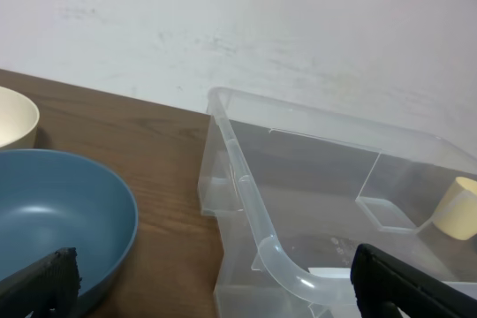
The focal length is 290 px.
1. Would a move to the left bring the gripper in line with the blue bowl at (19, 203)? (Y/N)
Y
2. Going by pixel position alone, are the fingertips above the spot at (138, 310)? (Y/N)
Y
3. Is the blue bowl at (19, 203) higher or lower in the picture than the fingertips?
higher
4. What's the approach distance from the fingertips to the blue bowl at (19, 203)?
6.1 inches
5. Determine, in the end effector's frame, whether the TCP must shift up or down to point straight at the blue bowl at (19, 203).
down
